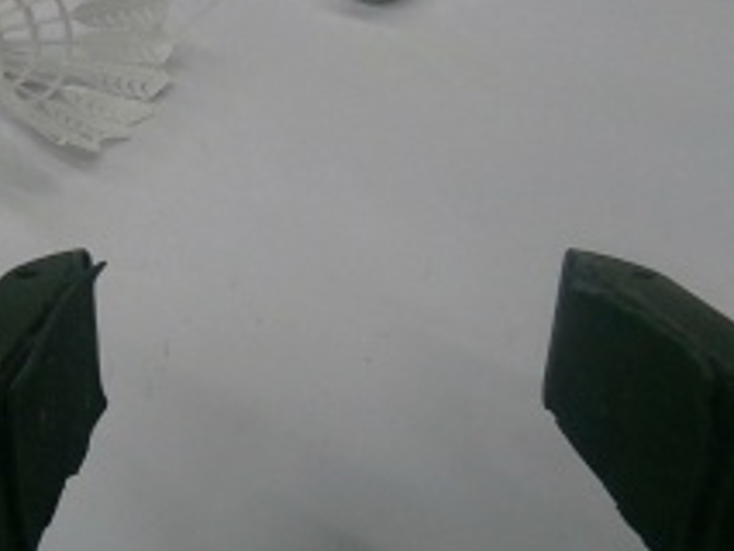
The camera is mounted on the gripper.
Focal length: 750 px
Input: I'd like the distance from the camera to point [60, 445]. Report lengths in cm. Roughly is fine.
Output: 8 cm
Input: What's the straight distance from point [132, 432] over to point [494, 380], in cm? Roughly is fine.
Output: 7 cm
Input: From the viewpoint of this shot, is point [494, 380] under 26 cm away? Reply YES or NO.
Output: YES
